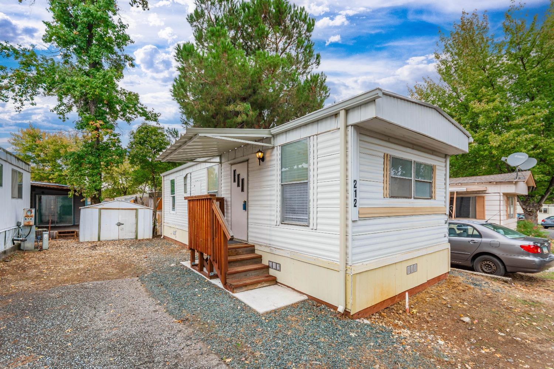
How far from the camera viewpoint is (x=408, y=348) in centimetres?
319

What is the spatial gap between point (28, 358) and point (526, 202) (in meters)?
20.9

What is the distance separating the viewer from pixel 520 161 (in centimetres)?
970

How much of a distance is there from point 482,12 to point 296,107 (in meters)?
14.1

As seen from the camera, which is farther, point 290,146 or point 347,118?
point 290,146

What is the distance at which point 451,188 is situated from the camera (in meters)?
11.0

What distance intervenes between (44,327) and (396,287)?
5409mm

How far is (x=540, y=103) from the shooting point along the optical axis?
13.3 meters

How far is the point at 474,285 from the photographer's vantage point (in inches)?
221

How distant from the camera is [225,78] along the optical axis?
1016cm

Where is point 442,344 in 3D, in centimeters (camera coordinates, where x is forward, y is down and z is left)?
(336, 208, -214)

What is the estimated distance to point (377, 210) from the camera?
14.1 ft

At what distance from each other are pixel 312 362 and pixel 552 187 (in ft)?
62.5

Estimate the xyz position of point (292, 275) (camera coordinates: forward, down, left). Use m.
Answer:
(4.77, 1.67, -0.29)

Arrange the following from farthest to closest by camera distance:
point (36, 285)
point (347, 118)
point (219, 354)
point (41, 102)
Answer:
point (41, 102)
point (36, 285)
point (347, 118)
point (219, 354)

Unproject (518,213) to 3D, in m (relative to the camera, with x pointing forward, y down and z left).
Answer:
(27.94, 3.08, -25.98)

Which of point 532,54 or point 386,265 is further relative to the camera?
point 532,54

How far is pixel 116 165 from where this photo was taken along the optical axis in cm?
1396

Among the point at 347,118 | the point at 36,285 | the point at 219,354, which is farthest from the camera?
the point at 36,285

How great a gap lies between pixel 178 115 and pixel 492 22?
61.4 feet

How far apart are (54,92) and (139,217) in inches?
292

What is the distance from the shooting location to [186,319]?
150 inches

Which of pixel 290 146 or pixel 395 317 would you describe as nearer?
pixel 395 317
